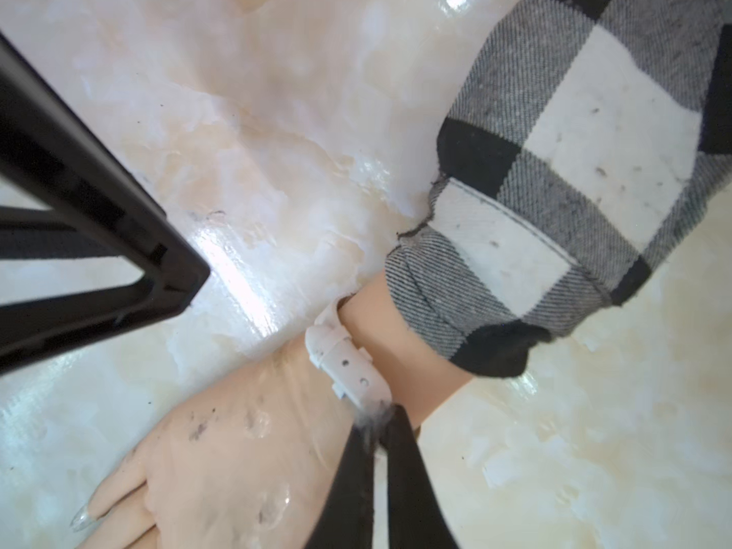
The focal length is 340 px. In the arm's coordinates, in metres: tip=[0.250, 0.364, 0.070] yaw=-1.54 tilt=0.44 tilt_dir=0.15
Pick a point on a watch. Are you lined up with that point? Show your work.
Watch: pixel (345, 361)
Where the gripper would land: (381, 357)
Gap right in the image: about -0.008 m
Gap up in the image: about 0.017 m
Image right, in the arm's axes = (cos(yaw), sin(yaw)) = (cos(-1.54), sin(-1.54)) = (0.031, -1.000)
Image up, in the arm's axes = (-sin(yaw), cos(yaw)) = (1.000, 0.031)
Move = gap right * image right + gap up * image up = -0.008 * (0.031, -1.000) + 0.017 * (1.000, 0.031) = (0.017, 0.009) m
Goal = tip + move = (0.250, 0.364) + (0.017, 0.009) = (0.267, 0.373) m
Length of the move = sqrt(0.017^2 + 0.009^2) = 0.019 m
Lined up (within 0.02 m)? 0.019 < 0.02, so yes
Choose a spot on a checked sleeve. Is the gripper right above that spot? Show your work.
Checked sleeve: pixel (574, 174)
Where the gripper would land: (381, 357)
Gap right in the image: about 0.051 m
Gap up in the image: about 0.066 m
Image right, in the arm's axes = (cos(yaw), sin(yaw)) = (cos(-1.54), sin(-1.54)) = (0.031, -1.000)
Image up, in the arm's axes = (-sin(yaw), cos(yaw)) = (1.000, 0.031)
Move = gap right * image right + gap up * image up = 0.051 * (0.031, -1.000) + 0.066 * (1.000, 0.031) = (0.068, -0.049) m
Goal = tip + move = (0.250, 0.364) + (0.068, -0.049) = (0.318, 0.315) m
Length of the move = sqrt(0.068^2 + (-0.049)^2) = 0.084 m
Lined up (within 0.02 m)? 0.084 >= 0.02, so no
